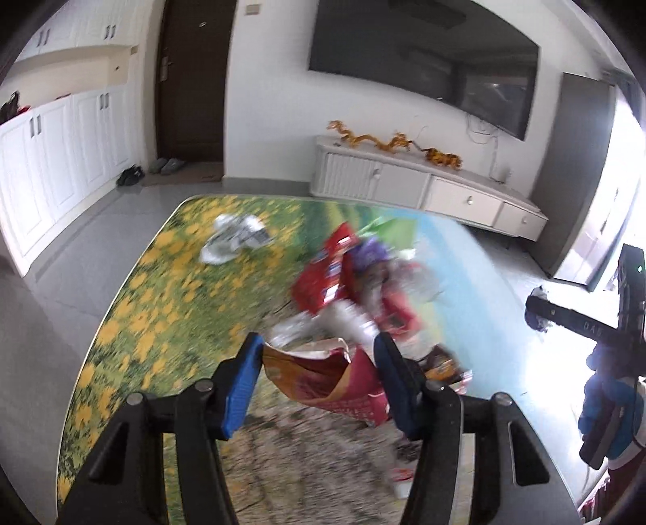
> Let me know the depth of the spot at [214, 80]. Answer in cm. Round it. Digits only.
149
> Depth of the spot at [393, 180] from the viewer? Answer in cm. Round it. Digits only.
124
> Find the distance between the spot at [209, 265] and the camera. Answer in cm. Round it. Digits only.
29
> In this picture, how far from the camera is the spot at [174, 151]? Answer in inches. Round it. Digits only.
74
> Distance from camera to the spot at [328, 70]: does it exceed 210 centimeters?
no
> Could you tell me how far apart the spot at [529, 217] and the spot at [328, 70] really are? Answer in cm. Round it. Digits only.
168
